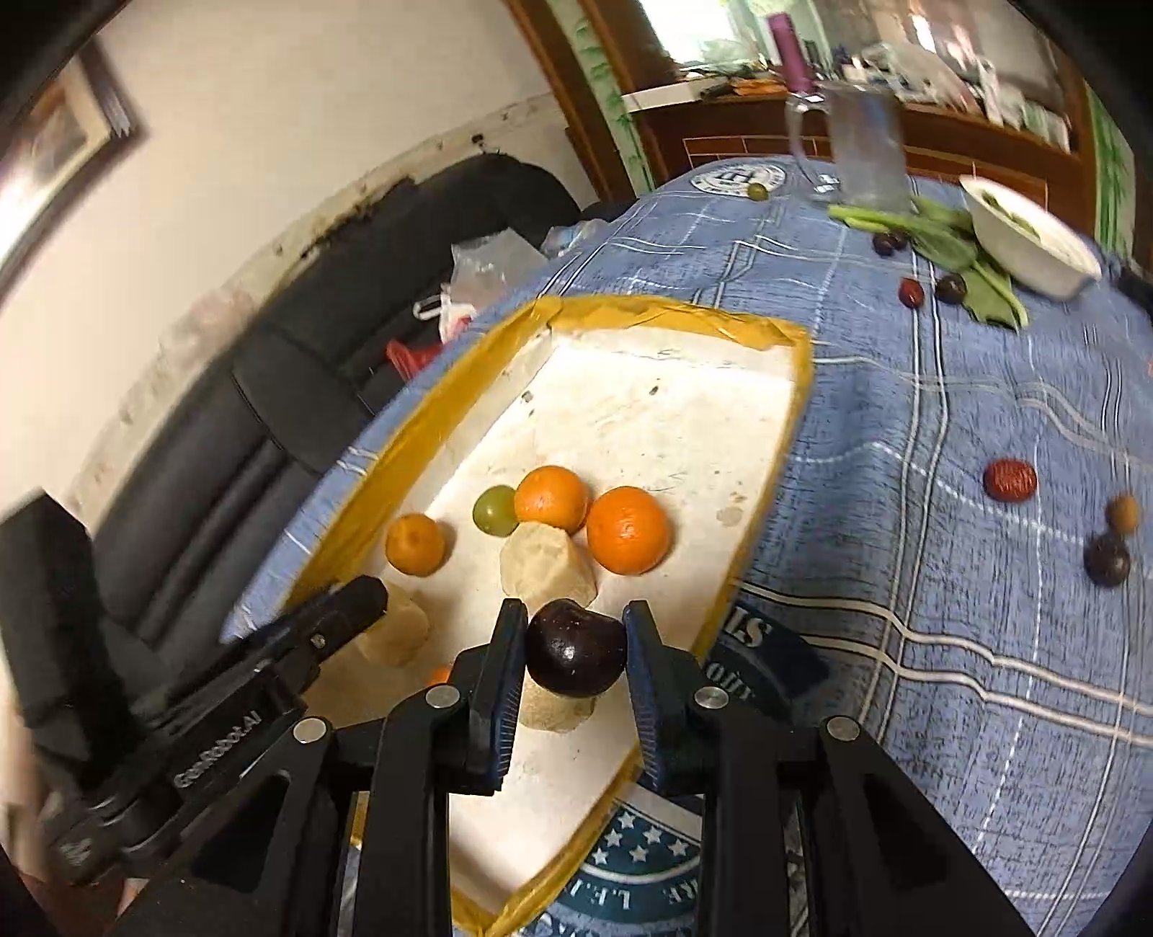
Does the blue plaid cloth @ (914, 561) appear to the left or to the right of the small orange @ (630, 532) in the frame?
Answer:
Right
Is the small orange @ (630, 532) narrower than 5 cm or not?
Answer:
Yes
